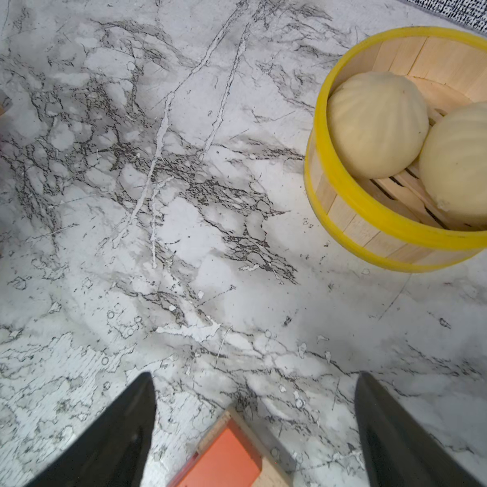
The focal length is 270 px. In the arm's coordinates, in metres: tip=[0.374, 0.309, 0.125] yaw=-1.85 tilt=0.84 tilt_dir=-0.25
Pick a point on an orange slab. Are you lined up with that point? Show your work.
Orange slab: at (224, 455)
Spot straight below the gripper: (258, 368)
Offset right in the picture ~ -0.019 m
Offset up in the picture ~ -0.041 m
Picture right, in the arm's axes = (cos(yaw), sin(yaw)) = (cos(-1.85), sin(-1.85)) = (-0.276, -0.961)
Picture up, in the arm's axes = (-sin(yaw), cos(yaw)) = (0.961, -0.276)
Move = offset right * picture right + offset up * picture up = -0.019 * (-0.276, -0.961) + (-0.041) * (0.961, -0.276) = (-0.034, 0.030) m
Target = tip + move = (0.374, 0.309) + (-0.034, 0.030) = (0.340, 0.339) m
Length of the move = sqrt((-0.034)**2 + 0.030**2) = 0.045 m
Lined up (within 0.02 m)? 0.045 >= 0.02, so no
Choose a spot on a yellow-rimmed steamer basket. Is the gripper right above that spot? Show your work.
Yellow-rimmed steamer basket: at (439, 242)
Spot straight below the gripper: (258, 368)
Offset right in the picture ~ 0.108 m
Offset up in the picture ~ 0.066 m
Picture right, in the arm's axes = (cos(yaw), sin(yaw)) = (cos(-1.85), sin(-1.85)) = (-0.276, -0.961)
Picture up, in the arm's axes = (-sin(yaw), cos(yaw)) = (0.961, -0.276)
Move = offset right * picture right + offset up * picture up = 0.108 * (-0.276, -0.961) + 0.066 * (0.961, -0.276) = (0.034, -0.122) m
Target = tip + move = (0.374, 0.309) + (0.034, -0.122) = (0.408, 0.187) m
Length of the move = sqrt(0.034**2 + (-0.122)**2) = 0.127 m
Lined up (within 0.02 m)? 0.127 >= 0.02, so no
